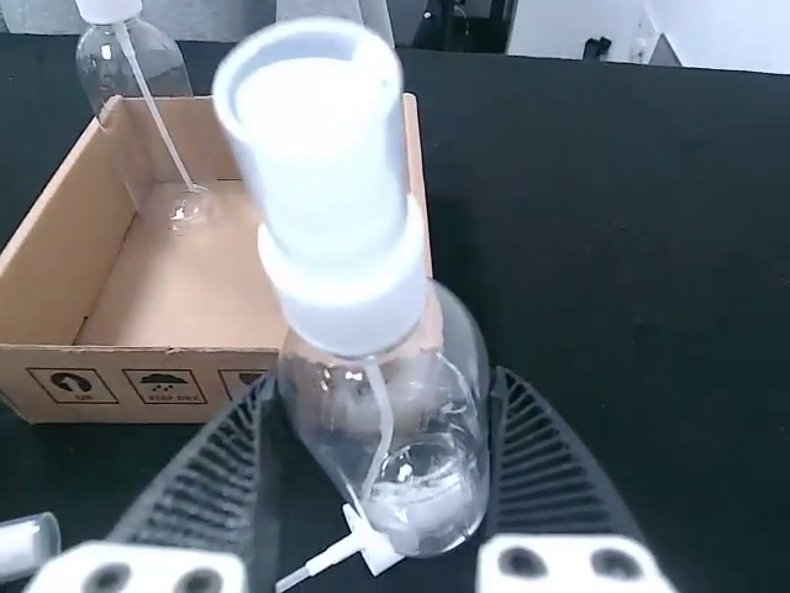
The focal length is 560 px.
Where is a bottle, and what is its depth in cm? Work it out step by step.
Location: (130, 64)
Edge pixels: (100, 124), (191, 94)
Apparent span = √((191 - 100)² + (124 - 94)²) = 96 px
Physical span ≈ 4.0 cm
Depth = focal length · physical span / apparent span = 560 · 4.0 / 96 = 23.3 cm
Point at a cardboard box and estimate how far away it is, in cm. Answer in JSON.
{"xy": [132, 321], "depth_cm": 23.8}
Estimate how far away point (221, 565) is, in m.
0.073
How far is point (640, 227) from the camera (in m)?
0.270
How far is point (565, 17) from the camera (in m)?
1.310
